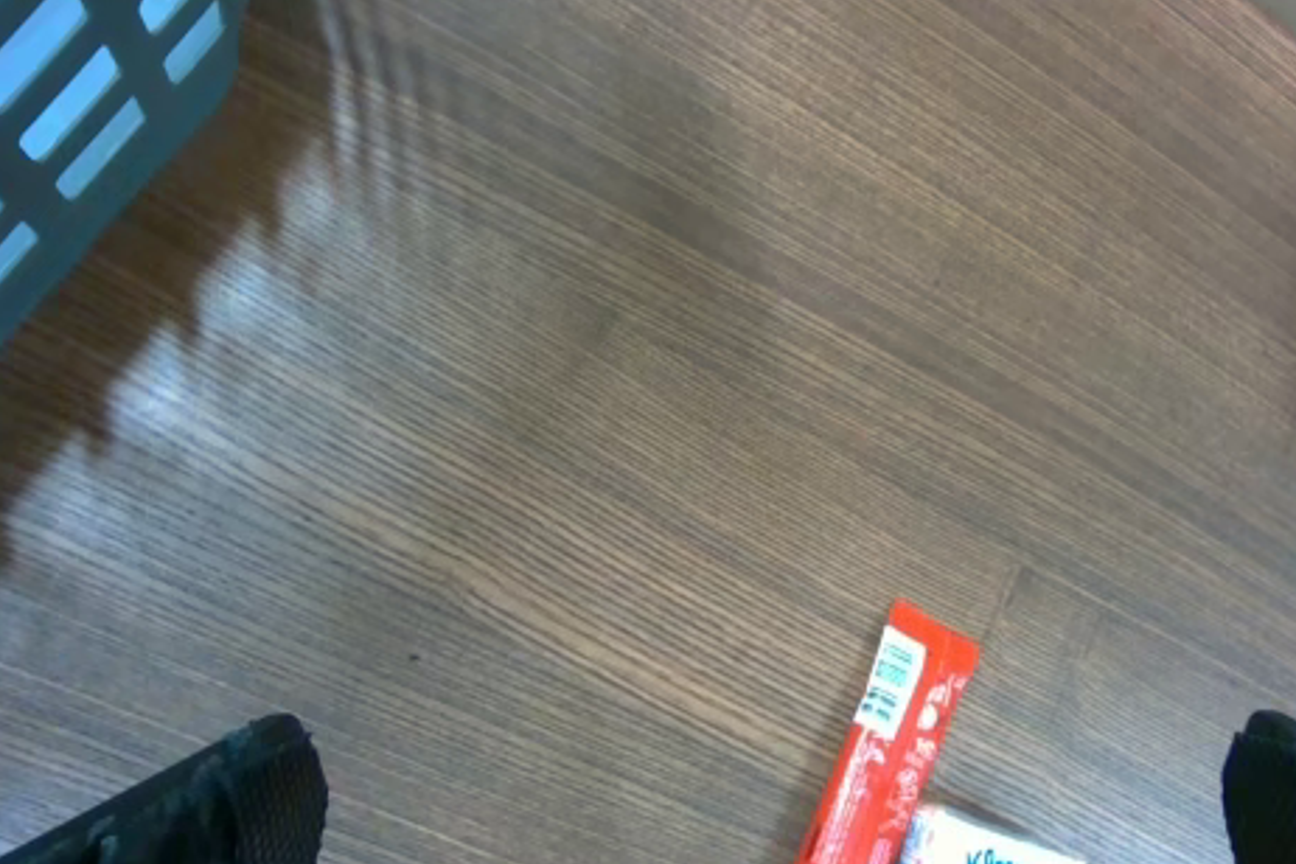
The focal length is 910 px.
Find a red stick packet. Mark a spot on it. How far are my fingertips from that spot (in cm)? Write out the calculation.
Where the fingertips would meet: at (772, 764), depth ≈ 9.5 cm
Red stick packet: at (924, 666), depth ≈ 29.9 cm
Ahead = object depth - fingertip depth = 29.9 - 9.5 = 20.4 cm
Right of the fingertips ≈ 4.8 cm
Down from the fingertips ≈ 4.0 cm
Total distance = √(ahead² + right² + down²) = √(20.4² + 4.8² + 4.0²) = 21.3 cm
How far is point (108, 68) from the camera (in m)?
0.189
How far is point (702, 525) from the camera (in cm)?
28.7
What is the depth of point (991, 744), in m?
0.306
